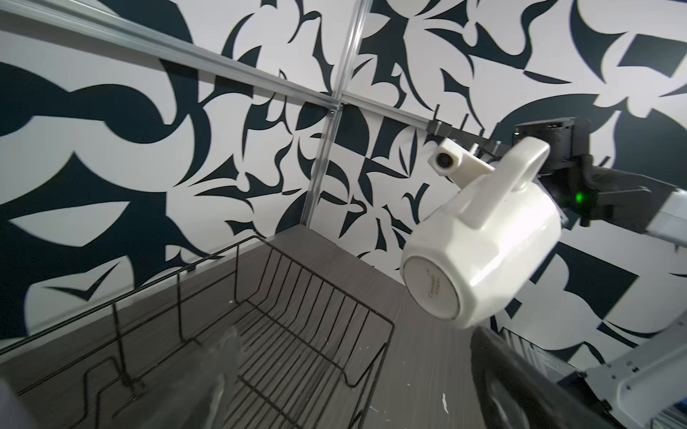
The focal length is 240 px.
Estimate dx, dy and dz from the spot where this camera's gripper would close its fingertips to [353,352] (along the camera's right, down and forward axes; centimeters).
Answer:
(0.6, 23.1, 39.7)

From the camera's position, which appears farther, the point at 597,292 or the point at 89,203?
the point at 597,292

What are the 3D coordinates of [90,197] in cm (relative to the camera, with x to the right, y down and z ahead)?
(-38.8, -1.3, 35.7)

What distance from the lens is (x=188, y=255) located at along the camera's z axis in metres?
0.55

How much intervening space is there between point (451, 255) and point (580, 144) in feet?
0.87

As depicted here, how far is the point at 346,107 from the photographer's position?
0.80m

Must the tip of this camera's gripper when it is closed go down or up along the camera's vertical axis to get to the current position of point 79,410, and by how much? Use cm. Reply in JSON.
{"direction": "down", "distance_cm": 17.5}

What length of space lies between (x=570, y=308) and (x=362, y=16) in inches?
38.40

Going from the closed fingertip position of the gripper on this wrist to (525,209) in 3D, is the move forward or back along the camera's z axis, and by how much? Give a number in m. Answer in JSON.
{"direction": "forward", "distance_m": 0.069}

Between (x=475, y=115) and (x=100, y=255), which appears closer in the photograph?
(x=100, y=255)

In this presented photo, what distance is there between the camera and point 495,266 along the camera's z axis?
0.15 m

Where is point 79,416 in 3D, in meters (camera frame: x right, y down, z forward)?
(-0.317, 0.229, 0.280)

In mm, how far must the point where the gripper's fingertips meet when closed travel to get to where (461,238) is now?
96

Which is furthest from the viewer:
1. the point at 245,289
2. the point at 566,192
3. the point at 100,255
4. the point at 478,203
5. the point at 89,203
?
the point at 245,289

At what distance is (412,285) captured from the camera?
176 millimetres

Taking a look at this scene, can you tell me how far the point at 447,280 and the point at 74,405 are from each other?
0.45m

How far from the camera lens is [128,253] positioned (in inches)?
17.00

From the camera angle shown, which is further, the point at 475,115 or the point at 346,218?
the point at 346,218

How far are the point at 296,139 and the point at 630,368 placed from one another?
0.81 m

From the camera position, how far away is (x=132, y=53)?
0.34 metres

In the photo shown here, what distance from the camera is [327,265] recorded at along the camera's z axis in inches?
29.06

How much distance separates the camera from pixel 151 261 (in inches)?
18.70

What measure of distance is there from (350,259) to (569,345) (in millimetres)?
662

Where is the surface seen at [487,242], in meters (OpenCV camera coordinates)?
(0.087, 0.021, 0.152)

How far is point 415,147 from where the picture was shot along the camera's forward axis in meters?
0.73

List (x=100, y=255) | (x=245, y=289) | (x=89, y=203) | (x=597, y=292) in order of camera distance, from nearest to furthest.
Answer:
1. (x=89, y=203)
2. (x=100, y=255)
3. (x=245, y=289)
4. (x=597, y=292)

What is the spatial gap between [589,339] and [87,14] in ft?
3.80
